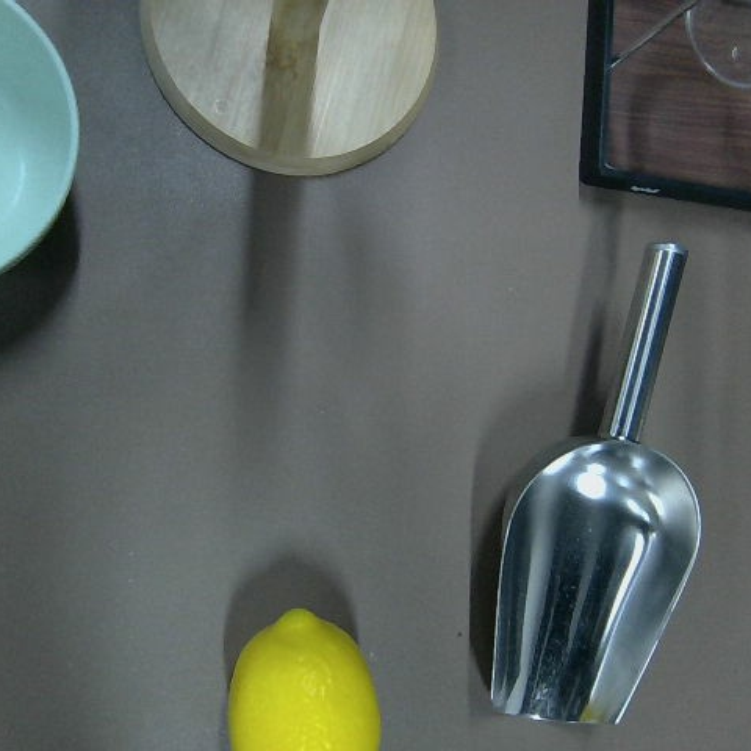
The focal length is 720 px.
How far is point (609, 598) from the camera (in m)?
0.350
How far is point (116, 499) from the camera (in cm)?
33.6
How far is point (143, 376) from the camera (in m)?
0.342
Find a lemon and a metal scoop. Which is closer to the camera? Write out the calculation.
Lemon: at (301, 689), depth ≈ 28.8 cm
Metal scoop: at (603, 520), depth ≈ 34.7 cm
Depths: 28.8 < 34.7
Closer to the camera: lemon
